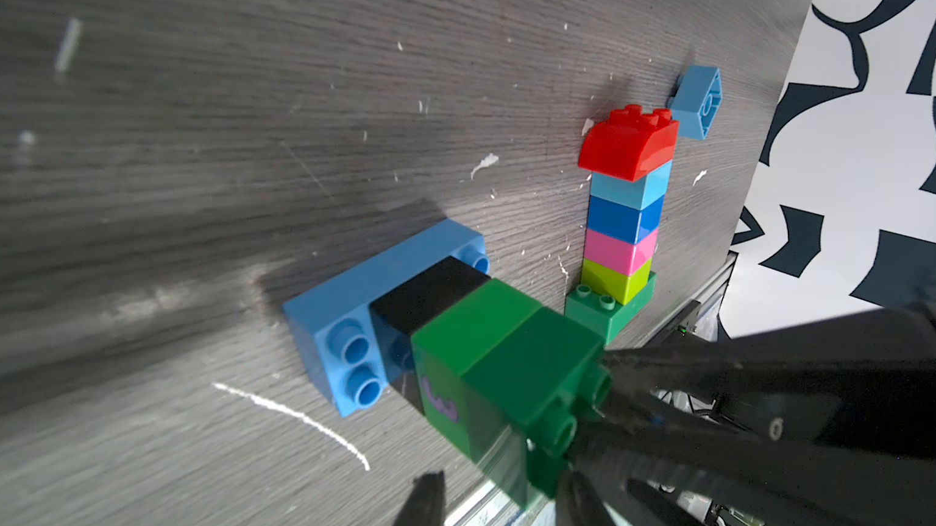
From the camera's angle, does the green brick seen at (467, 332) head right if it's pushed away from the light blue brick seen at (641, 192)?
no

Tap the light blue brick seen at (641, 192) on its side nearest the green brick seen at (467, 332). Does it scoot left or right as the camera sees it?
right

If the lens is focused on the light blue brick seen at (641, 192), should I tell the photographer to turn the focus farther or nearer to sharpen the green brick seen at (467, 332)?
nearer

